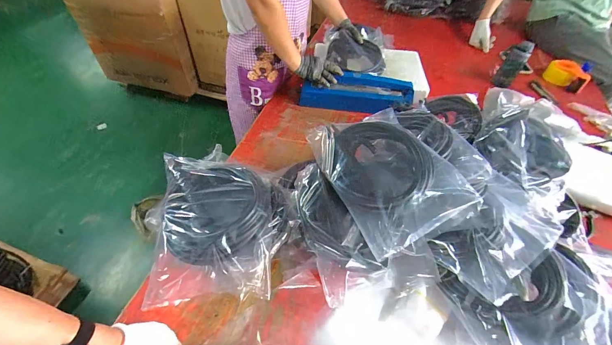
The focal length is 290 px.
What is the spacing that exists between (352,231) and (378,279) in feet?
0.336

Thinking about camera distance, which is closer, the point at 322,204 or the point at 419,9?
the point at 322,204

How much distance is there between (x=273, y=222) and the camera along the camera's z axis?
0.621 metres

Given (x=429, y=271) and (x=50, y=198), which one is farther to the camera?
(x=50, y=198)

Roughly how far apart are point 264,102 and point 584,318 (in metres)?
0.956

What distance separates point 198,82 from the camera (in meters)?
2.001

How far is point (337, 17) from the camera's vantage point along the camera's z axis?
132.6cm

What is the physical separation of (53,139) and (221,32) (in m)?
1.286

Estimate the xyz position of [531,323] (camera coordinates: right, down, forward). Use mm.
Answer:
(387, 259, 497)

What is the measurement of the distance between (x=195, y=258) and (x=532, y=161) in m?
0.875

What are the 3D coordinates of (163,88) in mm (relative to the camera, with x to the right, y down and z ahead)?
(-974, -571, 2001)

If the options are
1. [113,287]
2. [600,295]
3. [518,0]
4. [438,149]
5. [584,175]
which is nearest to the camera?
[600,295]

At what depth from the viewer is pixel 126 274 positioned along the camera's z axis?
145.5cm

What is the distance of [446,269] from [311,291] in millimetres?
280

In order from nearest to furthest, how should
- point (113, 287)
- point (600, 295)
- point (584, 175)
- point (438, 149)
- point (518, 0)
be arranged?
point (600, 295)
point (438, 149)
point (584, 175)
point (113, 287)
point (518, 0)

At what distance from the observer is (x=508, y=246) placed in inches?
20.88

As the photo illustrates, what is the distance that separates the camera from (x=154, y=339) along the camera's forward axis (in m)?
0.508

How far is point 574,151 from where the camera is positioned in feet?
2.789

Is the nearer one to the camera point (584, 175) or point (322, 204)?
point (322, 204)

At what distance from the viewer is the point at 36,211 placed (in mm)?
1553

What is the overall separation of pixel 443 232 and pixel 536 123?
474mm

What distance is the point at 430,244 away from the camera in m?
0.588

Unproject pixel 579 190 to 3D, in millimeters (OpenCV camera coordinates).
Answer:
(756, 50, 800)
